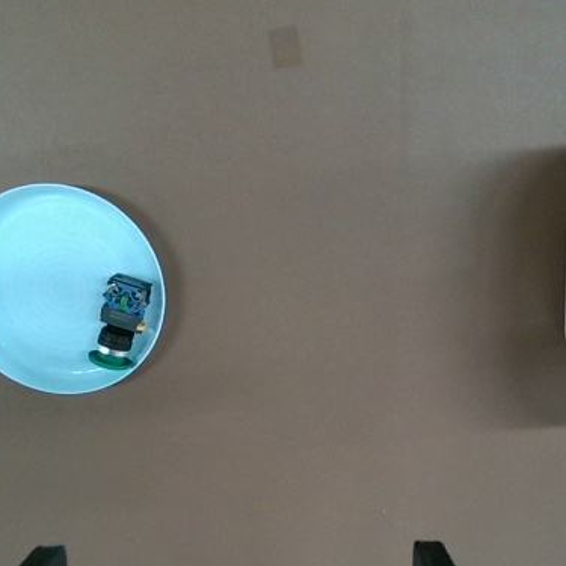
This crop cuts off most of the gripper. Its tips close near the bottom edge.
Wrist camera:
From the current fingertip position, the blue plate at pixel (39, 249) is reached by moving 200 mm to the left, 104 mm up and 352 mm forward.
